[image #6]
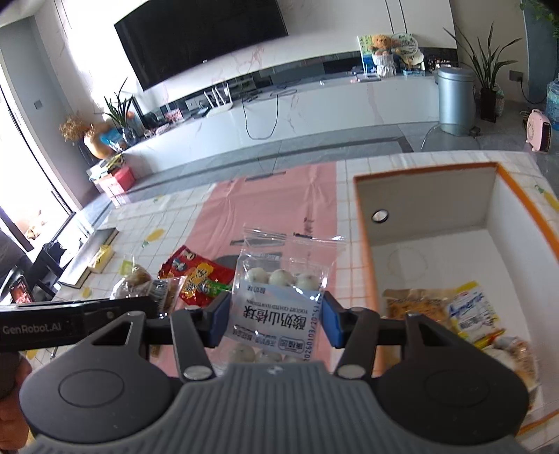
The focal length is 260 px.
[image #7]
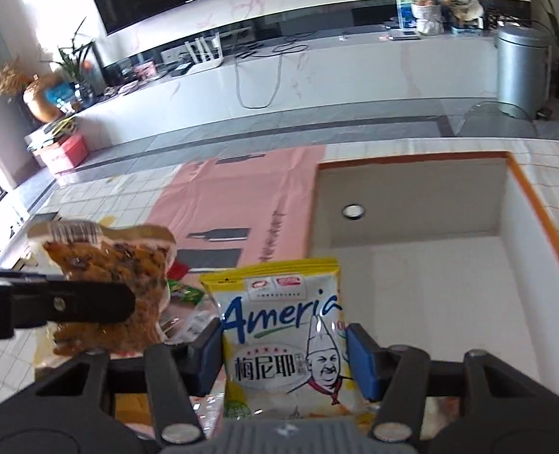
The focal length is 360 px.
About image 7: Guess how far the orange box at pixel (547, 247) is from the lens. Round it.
25 centimetres
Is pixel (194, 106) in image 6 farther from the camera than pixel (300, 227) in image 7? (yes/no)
yes
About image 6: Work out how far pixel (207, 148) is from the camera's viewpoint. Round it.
187 centimetres
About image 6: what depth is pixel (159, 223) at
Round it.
61 centimetres
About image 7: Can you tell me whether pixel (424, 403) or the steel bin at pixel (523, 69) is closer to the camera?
pixel (424, 403)
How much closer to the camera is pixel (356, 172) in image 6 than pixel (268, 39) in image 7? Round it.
137 centimetres
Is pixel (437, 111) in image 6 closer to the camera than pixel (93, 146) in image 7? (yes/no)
yes
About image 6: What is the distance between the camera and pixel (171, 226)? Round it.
58 centimetres
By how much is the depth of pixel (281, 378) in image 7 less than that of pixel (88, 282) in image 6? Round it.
40 centimetres
